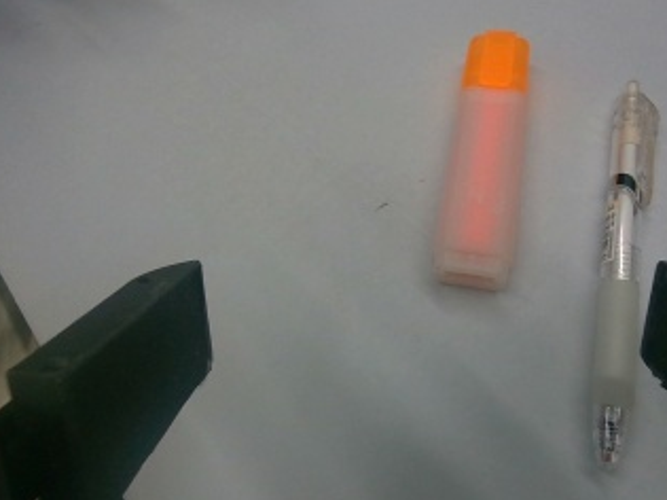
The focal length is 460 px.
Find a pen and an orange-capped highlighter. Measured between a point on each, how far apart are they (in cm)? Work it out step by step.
Pen: pixel (636, 117), depth ≈ 17.5 cm
Orange-capped highlighter: pixel (479, 202), depth ≈ 15.0 cm
Difference across the image ≈ 7.4 cm
Depth difference = 17.5 − 15.0 = 2.5 cm
Distance = √(difference across the image² + depth difference²) = √(7.4² + 2.5²) = 7.8 cm
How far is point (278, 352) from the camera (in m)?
0.145
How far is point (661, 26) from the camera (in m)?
0.213
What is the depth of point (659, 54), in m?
0.203
